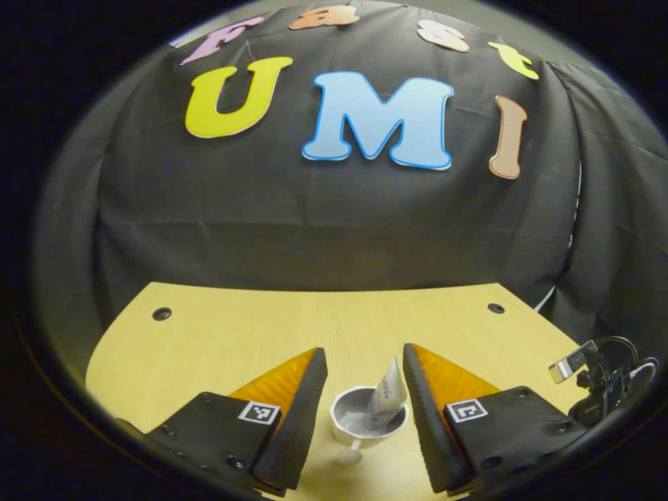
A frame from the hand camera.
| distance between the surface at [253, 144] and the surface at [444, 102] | 57 centimeters. |
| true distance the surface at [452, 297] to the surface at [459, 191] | 36 centimeters. |
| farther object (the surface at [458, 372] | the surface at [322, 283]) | The surface at [322, 283]. |
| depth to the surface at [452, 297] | 56 centimeters. |
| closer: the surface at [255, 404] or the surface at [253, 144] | The surface at [255, 404]. |
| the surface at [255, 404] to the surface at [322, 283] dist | 56 centimeters. |
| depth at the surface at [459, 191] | 55 centimeters. |
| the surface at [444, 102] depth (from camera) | 45 centimeters. |
